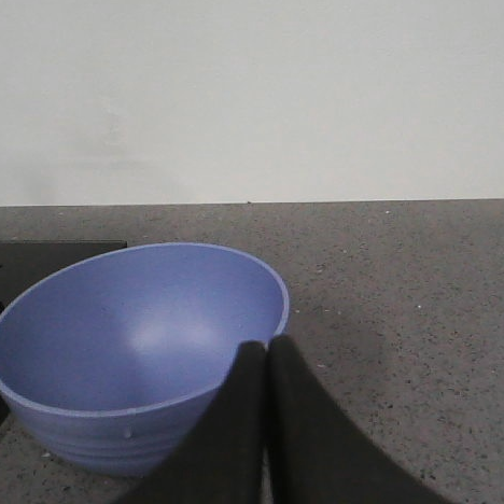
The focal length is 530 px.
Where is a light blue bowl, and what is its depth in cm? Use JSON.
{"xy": [110, 355], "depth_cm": 32.1}
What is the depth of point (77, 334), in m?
0.31
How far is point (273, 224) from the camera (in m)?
0.52
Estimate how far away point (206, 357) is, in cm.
32.5
